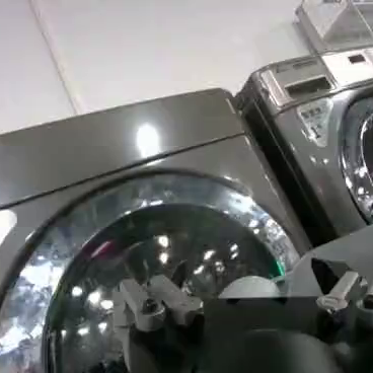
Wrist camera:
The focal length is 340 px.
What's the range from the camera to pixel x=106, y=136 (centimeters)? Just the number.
69.0
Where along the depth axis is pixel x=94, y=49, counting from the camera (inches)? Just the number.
72.6
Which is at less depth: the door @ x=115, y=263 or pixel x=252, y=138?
door @ x=115, y=263
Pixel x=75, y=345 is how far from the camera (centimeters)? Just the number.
55.4
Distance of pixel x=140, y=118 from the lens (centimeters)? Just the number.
72.9
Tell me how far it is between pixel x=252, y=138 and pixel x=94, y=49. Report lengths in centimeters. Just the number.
136.0
